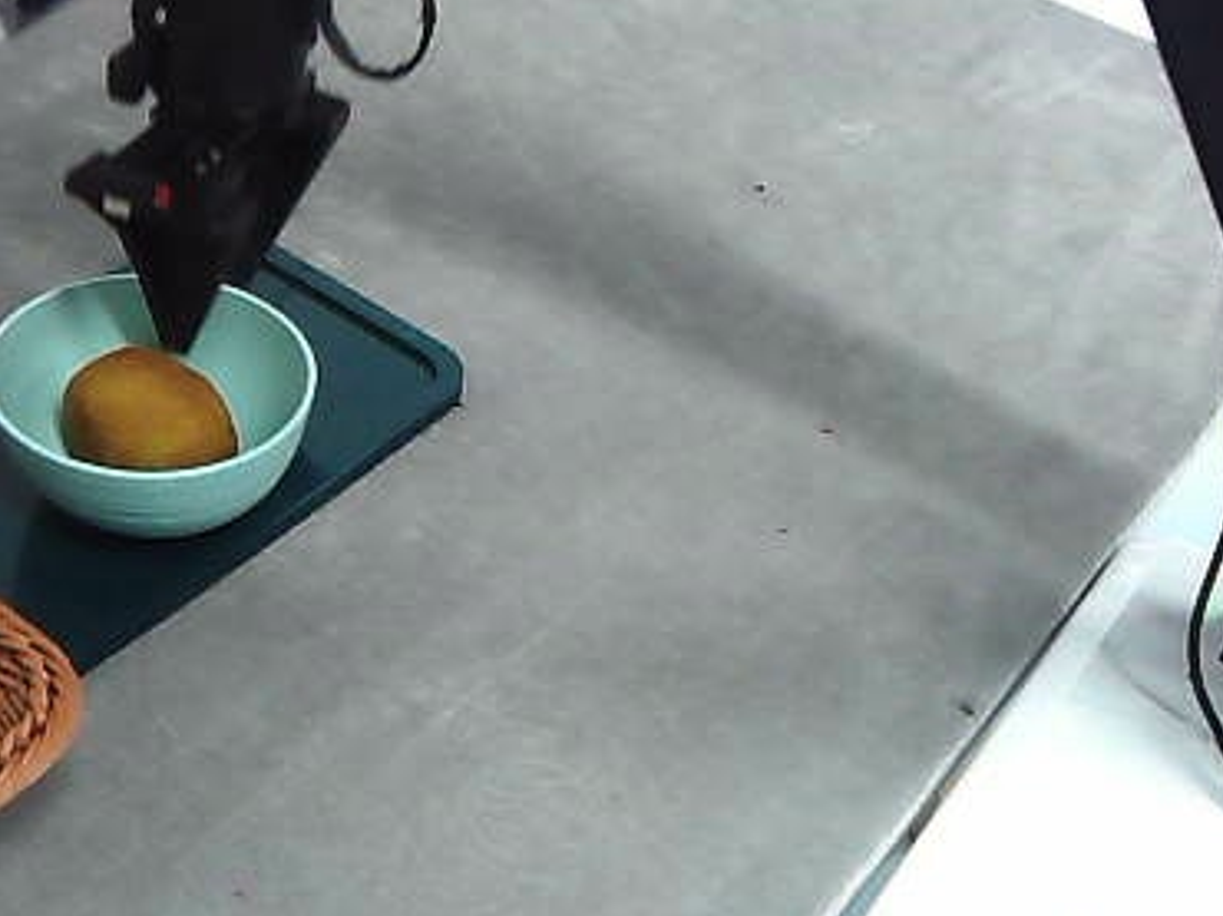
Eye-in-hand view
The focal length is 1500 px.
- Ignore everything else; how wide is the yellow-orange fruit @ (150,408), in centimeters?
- 6.1 cm
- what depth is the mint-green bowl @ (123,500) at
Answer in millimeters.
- 538 mm
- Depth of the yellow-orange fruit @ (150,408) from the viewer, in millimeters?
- 555 mm
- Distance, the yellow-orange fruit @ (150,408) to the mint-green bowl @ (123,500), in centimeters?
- 4.0 cm
